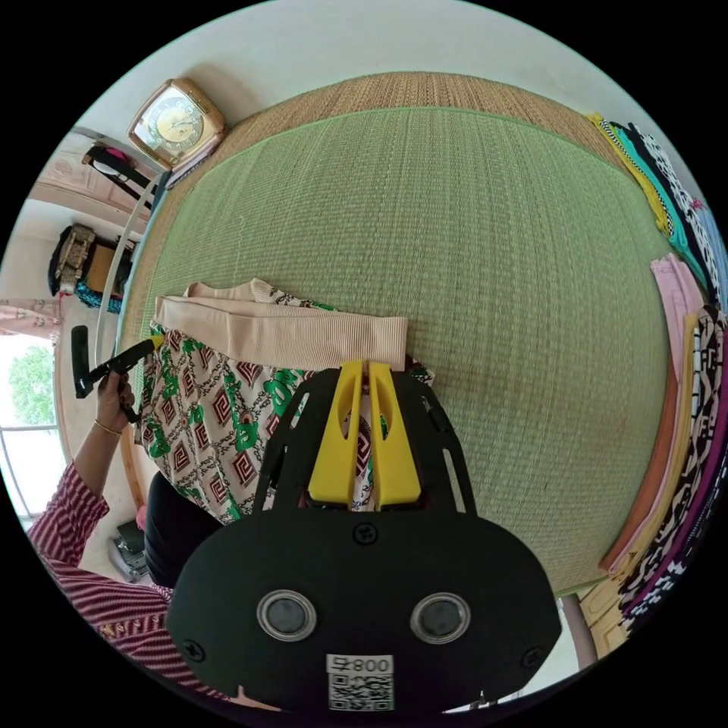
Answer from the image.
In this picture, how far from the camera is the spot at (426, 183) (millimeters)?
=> 218 mm or so.
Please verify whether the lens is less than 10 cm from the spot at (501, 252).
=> no
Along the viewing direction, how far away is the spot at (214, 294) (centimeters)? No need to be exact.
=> 31 cm or so.
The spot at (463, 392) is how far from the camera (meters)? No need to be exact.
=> Maybe 0.21 m.
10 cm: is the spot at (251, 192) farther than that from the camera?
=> yes
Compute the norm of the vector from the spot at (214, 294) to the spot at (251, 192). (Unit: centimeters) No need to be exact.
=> It comes to 23 cm.
